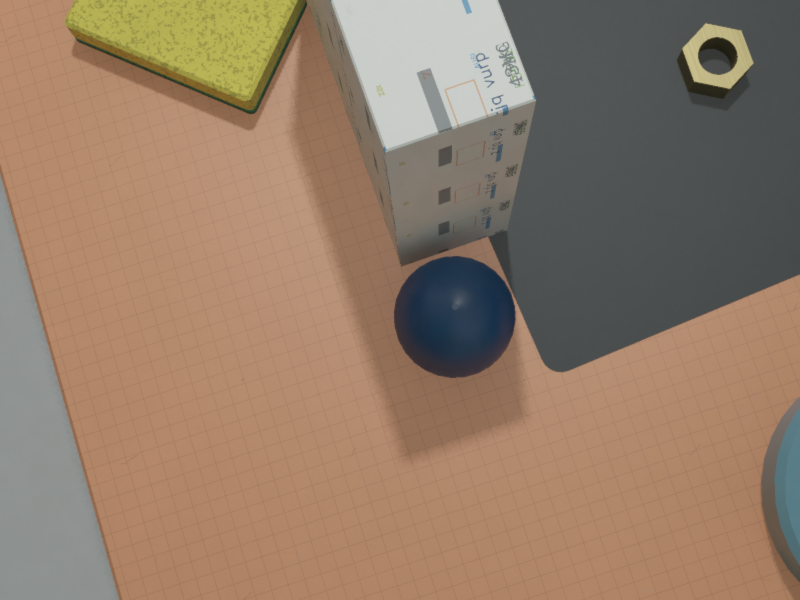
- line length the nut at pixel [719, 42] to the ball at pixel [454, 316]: 8 in
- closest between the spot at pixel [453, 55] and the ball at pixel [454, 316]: The spot at pixel [453, 55]
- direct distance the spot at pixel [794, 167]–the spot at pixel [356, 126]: 9 in
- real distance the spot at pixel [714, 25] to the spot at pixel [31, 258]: 15 in
